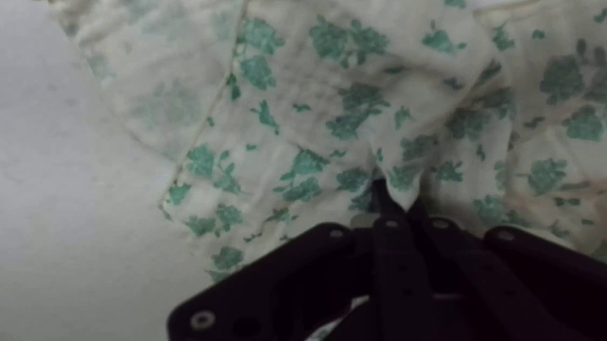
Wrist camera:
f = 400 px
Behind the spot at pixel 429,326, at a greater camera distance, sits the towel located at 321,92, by 2.9 inches.
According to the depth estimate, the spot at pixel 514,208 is 6.2 inches from the camera.
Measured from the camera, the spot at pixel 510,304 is 3.3 inches away.
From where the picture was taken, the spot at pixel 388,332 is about 2.9 inches away.
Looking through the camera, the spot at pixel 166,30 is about 5.8 inches away.
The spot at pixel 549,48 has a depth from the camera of 5.4 inches.
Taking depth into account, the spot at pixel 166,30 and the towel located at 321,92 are 2.4 inches apart.
